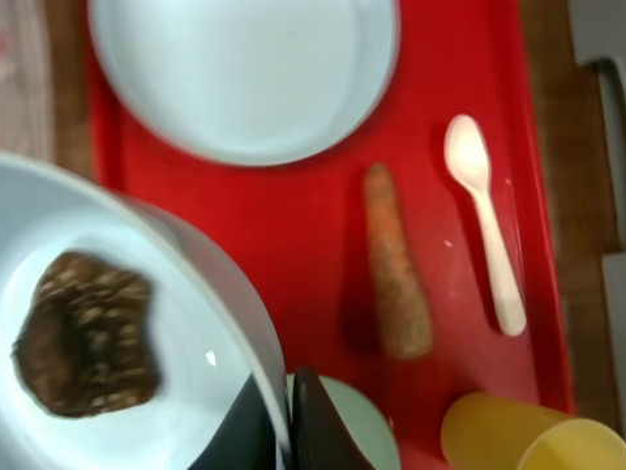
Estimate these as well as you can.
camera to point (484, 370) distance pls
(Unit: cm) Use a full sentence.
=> In camera coordinates, point (484, 370) has a depth of 31.0 centimeters.
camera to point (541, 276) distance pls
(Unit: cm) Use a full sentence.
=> In camera coordinates, point (541, 276) has a depth of 31.5 centimeters.
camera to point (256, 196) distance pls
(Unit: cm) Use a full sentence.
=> In camera coordinates, point (256, 196) has a depth of 27.5 centimeters.
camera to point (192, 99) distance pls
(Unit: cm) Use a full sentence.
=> In camera coordinates, point (192, 99) has a depth of 26.4 centimeters.
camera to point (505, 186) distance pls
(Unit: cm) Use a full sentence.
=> In camera coordinates, point (505, 186) has a depth of 32.2 centimeters.
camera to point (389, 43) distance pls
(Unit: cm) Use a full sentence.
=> In camera coordinates, point (389, 43) has a depth of 27.9 centimeters.
